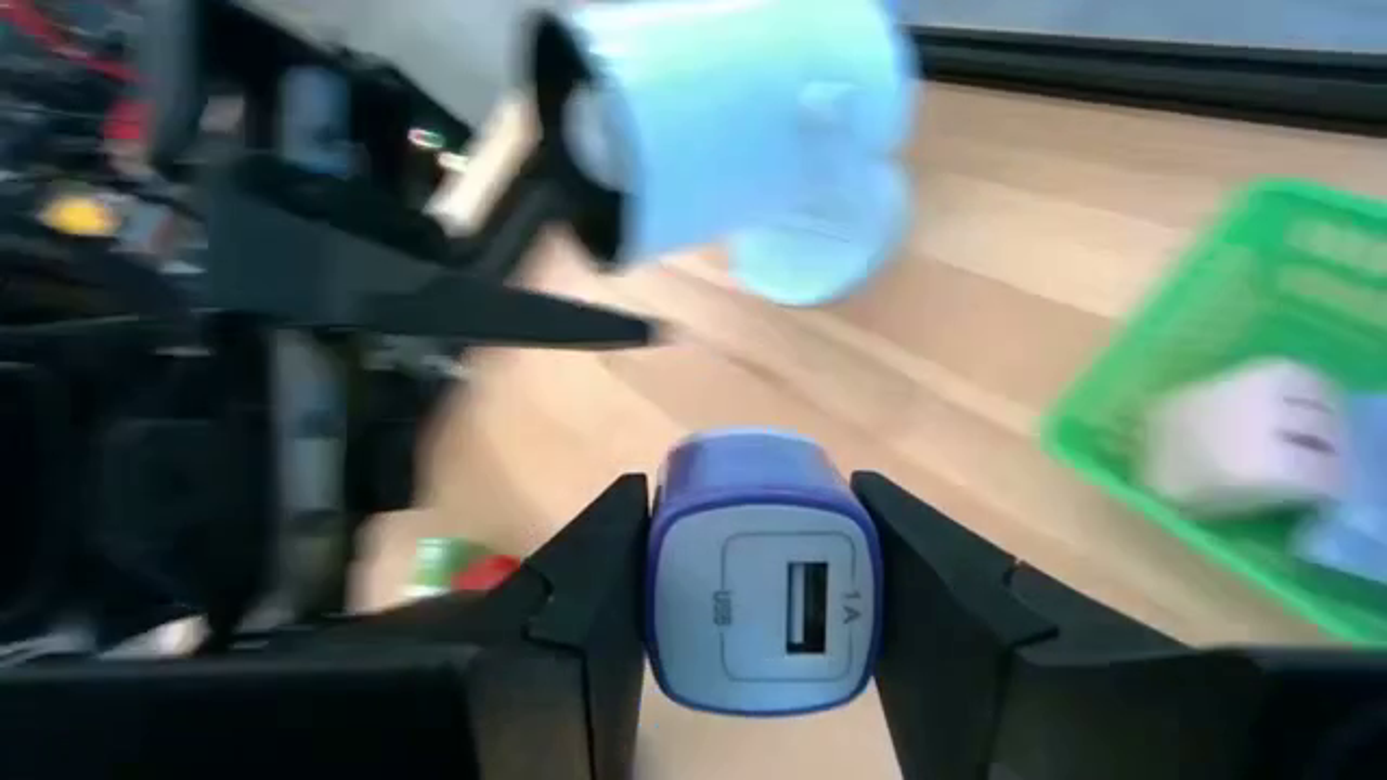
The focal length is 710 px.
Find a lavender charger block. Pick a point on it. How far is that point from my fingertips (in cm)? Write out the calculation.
Where the fingertips would meet: pixel (759, 508), depth ≈ 10.9 cm
Lavender charger block: pixel (761, 568), depth ≈ 8.2 cm
Forward = object depth − fingertip depth = 8.2 − 10.9 = -2.7 cm
Right of the fingertips ≈ -0.2 cm
Down from the fingertips ≈ 0.3 cm
Straight-line distance = √(forward² + right² + down²) = √((-2.7)² + (-0.2)² + 0.3²) = 2.7 cm
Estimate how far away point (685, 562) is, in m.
0.082
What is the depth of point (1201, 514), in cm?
22.9
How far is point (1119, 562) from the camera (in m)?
0.256
